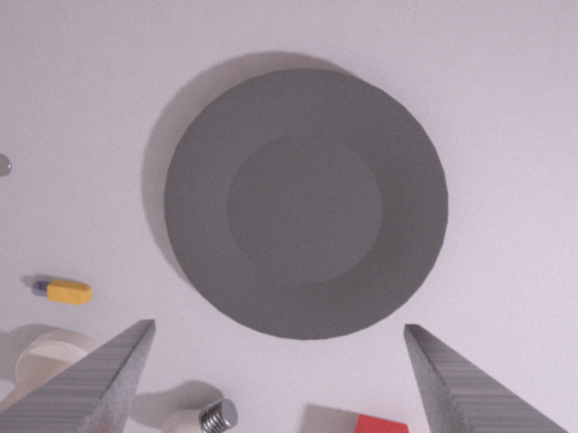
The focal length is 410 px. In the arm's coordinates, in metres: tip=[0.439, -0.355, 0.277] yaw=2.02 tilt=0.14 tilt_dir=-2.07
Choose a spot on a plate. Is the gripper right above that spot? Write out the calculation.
Plate: pixel (306, 204)
Where the gripper would land: (303, 189)
Gap right in the image ≈ 0.003 m
Gap up in the image ≈ -0.012 m
Image right, in the arm's axes = (cos(yaw), sin(yaw)) = (cos(2.02), sin(2.02)) = (-0.434, 0.901)
Image up, in the arm's axes = (-sin(yaw), cos(yaw)) = (-0.901, -0.434)
Move = gap right × image right + gap up × image up = 0.003 × (-0.434, 0.901) + (-0.012) × (-0.901, -0.434) = (0.010, 0.008) m
Goal = tip + move = (0.439, -0.355) + (0.010, 0.008) = (0.449, -0.347) m
Length of the move = √(0.010² + 0.008²) = 0.013 m
Lined up (within 0.02 m)? 0.013 < 0.02, so yes
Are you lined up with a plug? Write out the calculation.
Plug: pixel (63, 291)
Where the gripper would land: (303, 189)
Gap right in the image ≈ -0.206 m
Gap up in the image ≈ -0.100 m
Image right, in the arm's axes = (cos(yaw), sin(yaw)) = (cos(2.02), sin(2.02)) = (-0.434, 0.901)
Image up, in the arm's axes = (-sin(yaw), cos(yaw)) = (-0.901, -0.434)
Move = gap right × image right + gap up × image up = -0.206 × (-0.434, 0.901) + (-0.100) × (-0.901, -0.434) = (0.180, -0.142) m
Goal = tip + move = (0.439, -0.355) + (0.180, -0.142) = (0.619, -0.497) m
Length of the move = √(0.180² + (-0.142)²) = 0.229 m
Lined up (within 0.02 m)? 0.229 ≥ 0.02, so no
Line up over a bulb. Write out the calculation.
Bulb: pixel (203, 419)
Where the gripper would land: (303, 189)
Gap right in the image ≈ -0.081 m
Gap up in the image ≈ -0.213 m
Image right, in the arm's axes = (cos(yaw), sin(yaw)) = (cos(2.02), sin(2.02)) = (-0.434, 0.901)
Image up, in the arm's axes = (-sin(yaw), cos(yaw)) = (-0.901, -0.434)
Move = gap right × image right + gap up × image up = -0.081 × (-0.434, 0.901) + (-0.213) × (-0.901, -0.434) = (0.227, 0.019) m
Goal = tip + move = (0.439, -0.355) + (0.227, 0.019) = (0.666, -0.336) m
Length of the move = √(0.227² + 0.019²) = 0.228 m
Already lined up (within 0.02 m)? 0.228 ≥ 0.02, so no
